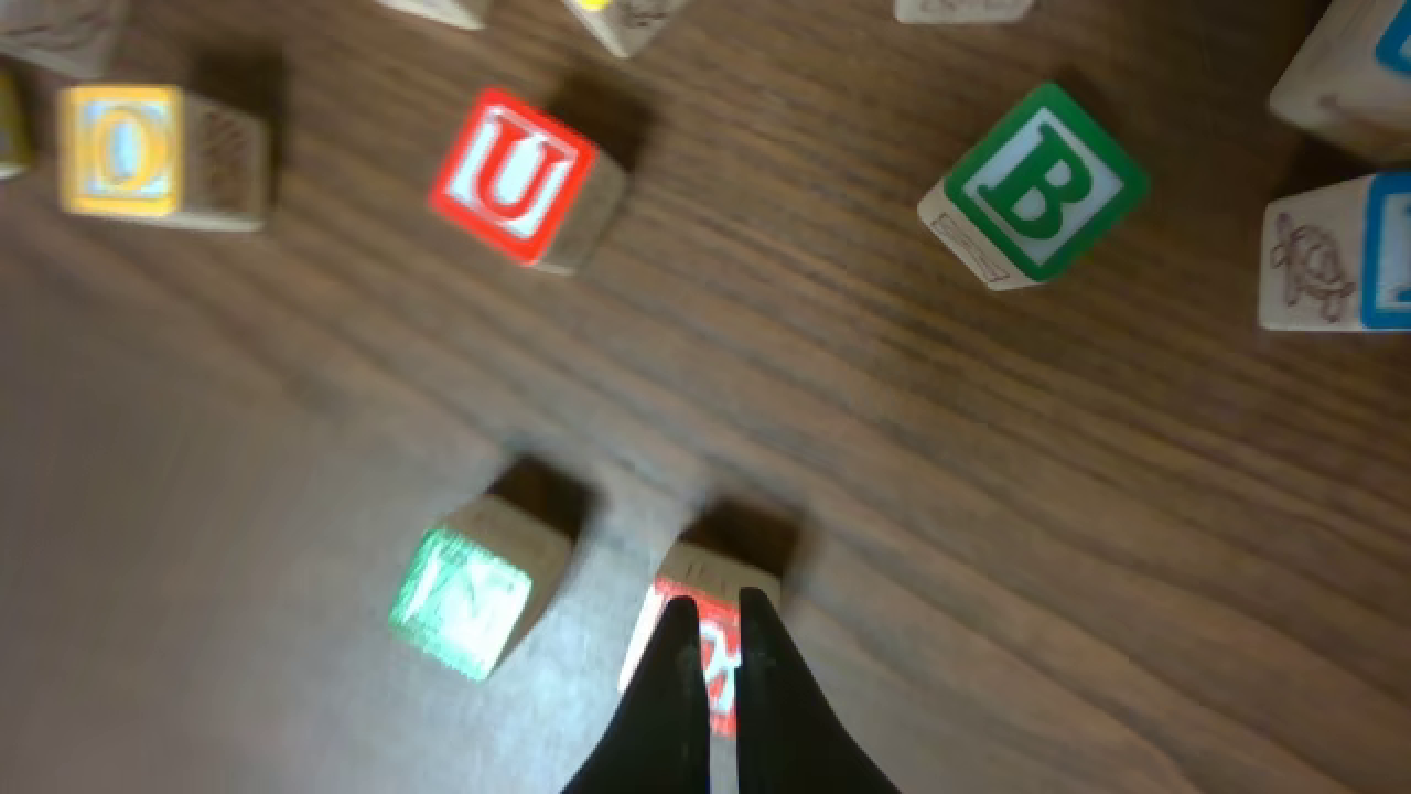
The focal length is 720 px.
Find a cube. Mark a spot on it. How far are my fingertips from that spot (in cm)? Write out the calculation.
Where the fingertips would meet: at (697, 656), depth ≈ 9.5 cm
Cube: at (1046, 186), depth ≈ 14.3 cm
Ahead = object depth − fingertip depth = 14.3 − 9.5 = 4.8 cm
Right of the fingertips ≈ 7.0 cm
Down from the fingertips ≈ -7.7 cm
Total distance = √(ahead² + right² + down²) = √(4.8² + 7.0² + (-7.7)²) = 11.5 cm
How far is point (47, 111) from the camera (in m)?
0.205
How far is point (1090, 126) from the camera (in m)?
0.141
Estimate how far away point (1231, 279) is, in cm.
16.7
